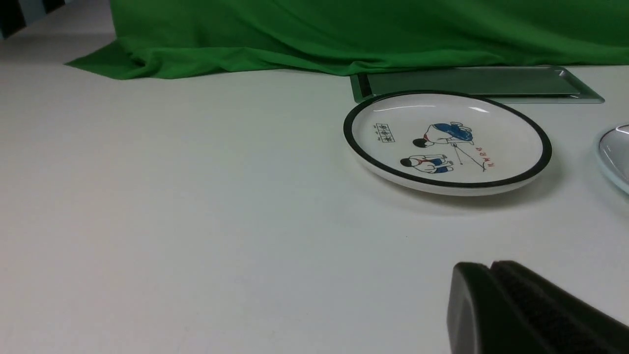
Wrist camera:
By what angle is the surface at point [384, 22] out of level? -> approximately 89°
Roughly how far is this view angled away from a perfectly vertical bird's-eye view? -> approximately 56°
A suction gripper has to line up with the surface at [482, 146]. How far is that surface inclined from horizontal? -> approximately 2°
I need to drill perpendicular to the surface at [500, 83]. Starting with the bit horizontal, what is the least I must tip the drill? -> approximately 89°
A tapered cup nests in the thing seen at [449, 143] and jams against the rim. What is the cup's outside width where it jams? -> approximately 7.0 inches
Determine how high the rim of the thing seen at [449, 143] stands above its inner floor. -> approximately 0.7 inches
